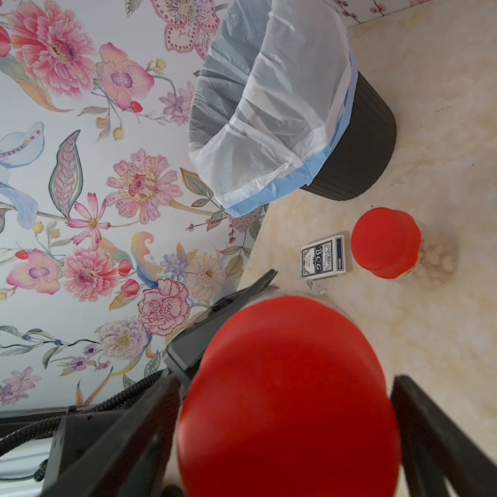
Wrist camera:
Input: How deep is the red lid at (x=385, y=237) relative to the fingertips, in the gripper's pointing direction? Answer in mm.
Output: Around 197 millimeters to go.
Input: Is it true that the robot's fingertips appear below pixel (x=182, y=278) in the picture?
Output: Yes.
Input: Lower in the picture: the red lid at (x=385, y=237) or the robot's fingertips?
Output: The robot's fingertips are lower in the picture.
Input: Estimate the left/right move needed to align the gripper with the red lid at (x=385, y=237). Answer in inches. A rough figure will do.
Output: 4 inches right to line up with the red lid at (x=385, y=237).
